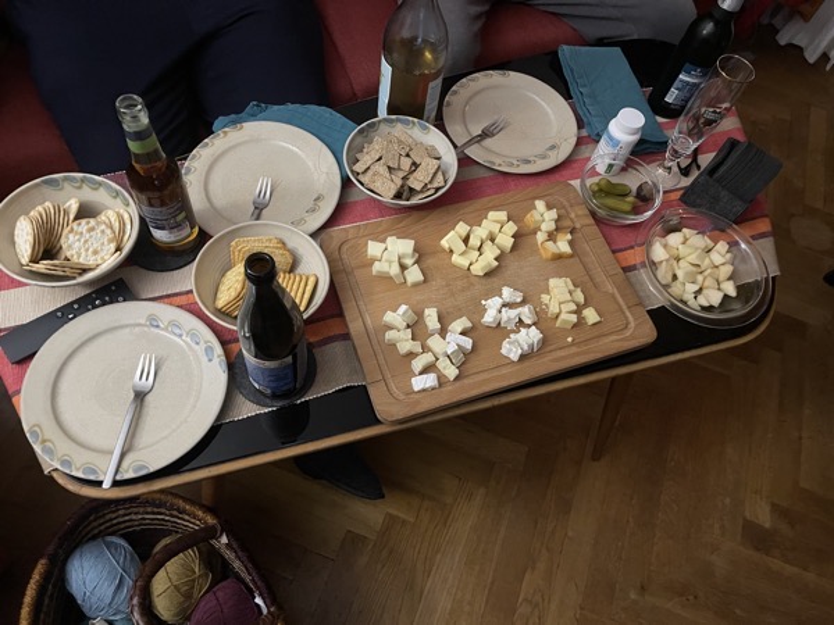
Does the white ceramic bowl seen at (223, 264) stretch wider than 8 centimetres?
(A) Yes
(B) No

A

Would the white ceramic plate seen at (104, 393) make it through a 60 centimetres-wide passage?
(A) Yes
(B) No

A

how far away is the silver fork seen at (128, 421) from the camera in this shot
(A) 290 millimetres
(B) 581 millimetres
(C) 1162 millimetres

C

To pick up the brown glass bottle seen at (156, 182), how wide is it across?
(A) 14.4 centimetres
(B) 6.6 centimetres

B

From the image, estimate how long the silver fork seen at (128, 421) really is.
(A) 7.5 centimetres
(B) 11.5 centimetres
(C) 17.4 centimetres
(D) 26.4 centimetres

C

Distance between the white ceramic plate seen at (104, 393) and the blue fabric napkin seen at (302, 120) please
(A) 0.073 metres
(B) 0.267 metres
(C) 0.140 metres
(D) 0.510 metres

D

